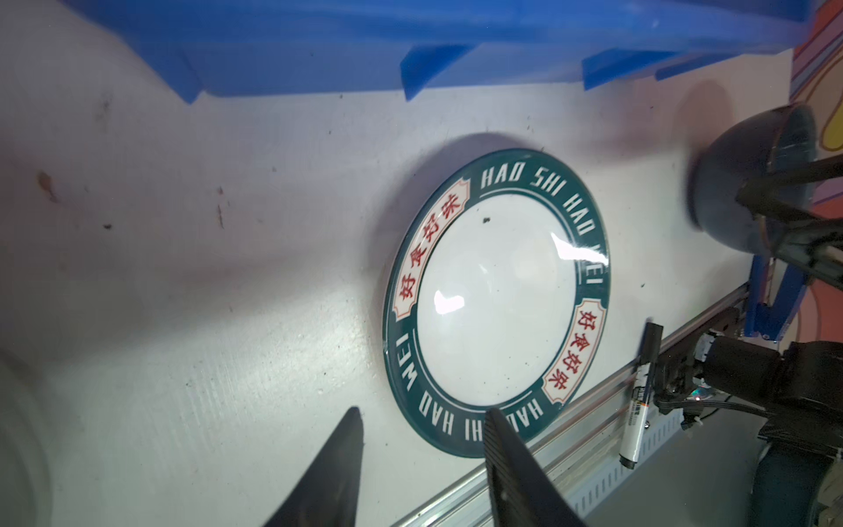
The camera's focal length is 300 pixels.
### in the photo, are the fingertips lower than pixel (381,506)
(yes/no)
No.

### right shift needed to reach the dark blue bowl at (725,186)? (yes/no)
Yes

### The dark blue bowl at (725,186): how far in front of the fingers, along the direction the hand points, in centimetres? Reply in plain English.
Depth-wise, along the approach, the dark blue bowl at (725,186) lies in front of the fingers by 22.8 centimetres.

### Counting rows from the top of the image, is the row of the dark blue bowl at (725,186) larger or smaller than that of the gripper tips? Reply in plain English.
The row number is smaller for the dark blue bowl at (725,186).

